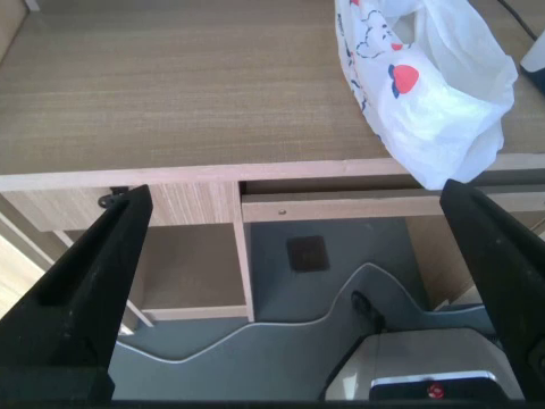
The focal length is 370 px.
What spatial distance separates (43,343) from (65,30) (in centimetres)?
60.8

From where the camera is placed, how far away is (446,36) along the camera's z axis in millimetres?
504

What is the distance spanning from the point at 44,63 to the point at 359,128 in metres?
0.424

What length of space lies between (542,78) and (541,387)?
1.704ft

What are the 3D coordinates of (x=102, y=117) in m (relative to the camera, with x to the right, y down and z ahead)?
(-0.203, -0.103, 0.444)

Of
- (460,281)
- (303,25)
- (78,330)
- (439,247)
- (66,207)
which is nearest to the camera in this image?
(78,330)

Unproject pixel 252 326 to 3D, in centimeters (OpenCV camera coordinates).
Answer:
(-5.5, 33.0, 100.4)

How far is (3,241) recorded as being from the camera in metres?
0.509

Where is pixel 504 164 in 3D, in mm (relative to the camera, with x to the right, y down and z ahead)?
(265, -45, 440)

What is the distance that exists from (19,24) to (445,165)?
613 millimetres

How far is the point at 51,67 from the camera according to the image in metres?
0.494

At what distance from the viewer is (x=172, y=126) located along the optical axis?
17.23 inches

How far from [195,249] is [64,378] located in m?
0.963

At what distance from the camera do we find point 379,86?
1.184 feet

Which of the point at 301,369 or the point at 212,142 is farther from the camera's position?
the point at 301,369

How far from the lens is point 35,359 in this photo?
0.225 ft

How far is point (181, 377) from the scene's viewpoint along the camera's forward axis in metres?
0.929

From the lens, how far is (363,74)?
0.380 m

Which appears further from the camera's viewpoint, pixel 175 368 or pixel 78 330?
pixel 175 368

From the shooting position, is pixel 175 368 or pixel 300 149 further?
pixel 175 368

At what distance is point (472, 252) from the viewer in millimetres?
114

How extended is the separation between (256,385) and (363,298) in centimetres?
36.9

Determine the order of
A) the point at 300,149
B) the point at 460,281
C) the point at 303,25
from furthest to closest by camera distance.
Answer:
the point at 460,281 > the point at 303,25 > the point at 300,149
